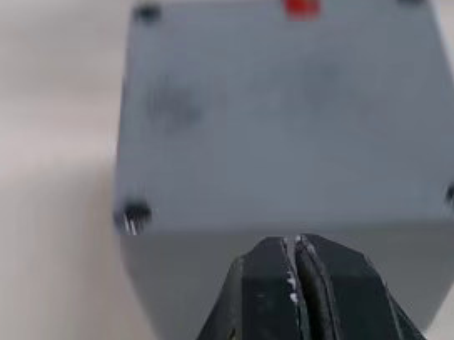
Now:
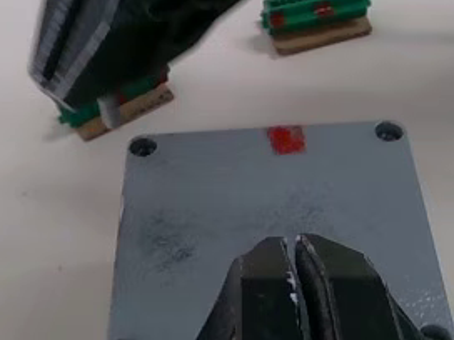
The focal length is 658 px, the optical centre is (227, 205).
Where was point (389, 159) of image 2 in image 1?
[413, 27]
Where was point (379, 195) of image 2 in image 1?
[409, 58]
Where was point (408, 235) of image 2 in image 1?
[441, 96]
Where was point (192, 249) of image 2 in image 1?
[212, 110]
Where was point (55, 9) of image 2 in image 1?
moved
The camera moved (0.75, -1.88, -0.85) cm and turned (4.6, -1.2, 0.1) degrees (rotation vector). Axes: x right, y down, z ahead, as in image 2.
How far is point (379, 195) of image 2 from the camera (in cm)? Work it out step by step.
Same point in image 1: (409, 58)
Lens distortion: small
Corrected for the turn = (409, 58) rotated by (-4.6, 1.2, -0.1) degrees = (421, 112)
Shift in y = 112 - 195 = -83 px
Pixels from centre = 112 - 205 = -93 px
Depth = (focal length * move down - pixels from centre * move ahead) / shift = (658 * (-1.88) - (-93) * (-0.85)) / (-83) = (-1237.04 - 79.05) / (-83) = -1316.09 / (-83) = 15.9 cm
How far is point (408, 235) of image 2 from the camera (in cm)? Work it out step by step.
Same point in image 1: (441, 96)
Lens distortion: small
Corrected for the turn = (441, 96) rotated by (-4.6, 1.2, -0.1) degrees = (454, 149)
Shift in y = 149 - 235 = -86 px
Pixels from centre = 149 - 205 = -56 px
Depth = (focal length * move down - pixels from centre * move ahead) / shift = (658 * (-1.88) - (-56) * (-0.85)) / (-86) = (-1237.04 - 47.6) / (-86) = -1284.64 / (-86) = 14.9 cm
